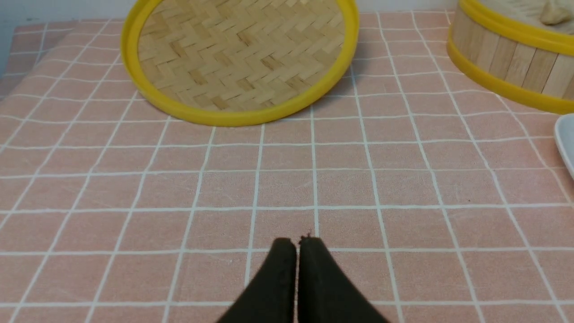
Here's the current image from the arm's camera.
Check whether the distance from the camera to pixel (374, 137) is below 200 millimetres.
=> no
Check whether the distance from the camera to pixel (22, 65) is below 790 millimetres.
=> yes
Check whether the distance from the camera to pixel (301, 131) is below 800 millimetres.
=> yes
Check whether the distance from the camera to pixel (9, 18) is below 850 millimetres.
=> yes
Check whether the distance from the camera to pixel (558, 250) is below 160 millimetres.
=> no
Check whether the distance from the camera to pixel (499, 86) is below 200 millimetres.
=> no
